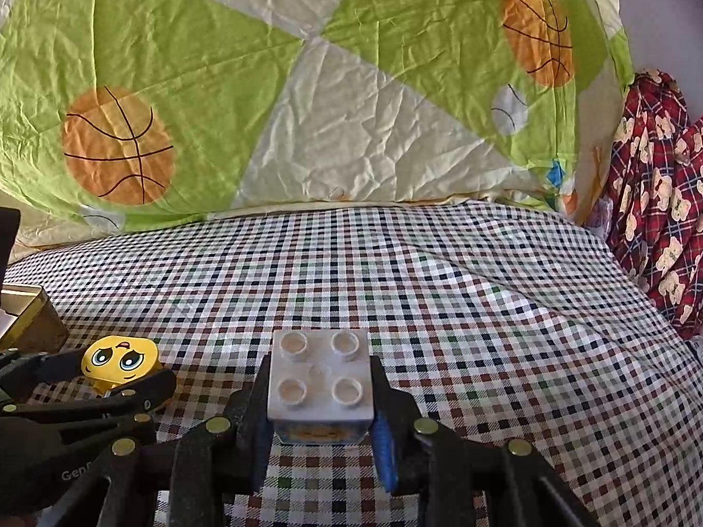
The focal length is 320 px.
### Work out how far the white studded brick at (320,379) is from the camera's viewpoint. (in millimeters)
Around 93 mm.

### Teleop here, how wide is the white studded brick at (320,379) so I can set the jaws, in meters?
0.031 m

